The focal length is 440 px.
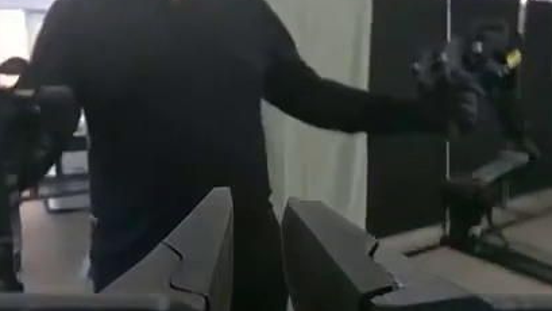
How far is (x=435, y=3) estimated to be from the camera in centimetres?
305.0

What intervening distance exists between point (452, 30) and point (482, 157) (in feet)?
3.46

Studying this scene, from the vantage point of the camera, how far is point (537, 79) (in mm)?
3899

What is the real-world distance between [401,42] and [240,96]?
8.126 ft

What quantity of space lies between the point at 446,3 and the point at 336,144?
1315 mm

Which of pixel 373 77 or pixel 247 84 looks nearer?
pixel 247 84

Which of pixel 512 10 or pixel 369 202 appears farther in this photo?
pixel 512 10

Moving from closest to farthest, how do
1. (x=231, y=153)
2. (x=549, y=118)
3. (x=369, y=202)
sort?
(x=231, y=153) → (x=369, y=202) → (x=549, y=118)

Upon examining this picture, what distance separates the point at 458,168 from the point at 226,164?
10.392 ft

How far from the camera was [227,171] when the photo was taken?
698mm

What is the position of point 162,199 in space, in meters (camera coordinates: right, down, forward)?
(-0.175, 0.067, 0.663)

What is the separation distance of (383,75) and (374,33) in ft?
0.92

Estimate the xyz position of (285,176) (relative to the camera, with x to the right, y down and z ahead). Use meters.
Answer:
(0.043, 0.116, 2.543)

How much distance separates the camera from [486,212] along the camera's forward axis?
97.4 centimetres

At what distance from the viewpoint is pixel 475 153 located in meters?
3.60

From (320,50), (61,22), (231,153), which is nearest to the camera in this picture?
(61,22)

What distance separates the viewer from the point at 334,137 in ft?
8.83

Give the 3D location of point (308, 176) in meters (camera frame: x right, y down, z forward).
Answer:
(0.177, 0.119, 2.638)

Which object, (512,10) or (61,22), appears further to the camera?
(512,10)

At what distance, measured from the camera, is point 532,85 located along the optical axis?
388.0cm

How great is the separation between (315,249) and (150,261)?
0.098ft

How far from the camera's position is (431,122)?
875 millimetres

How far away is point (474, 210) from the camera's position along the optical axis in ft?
3.15
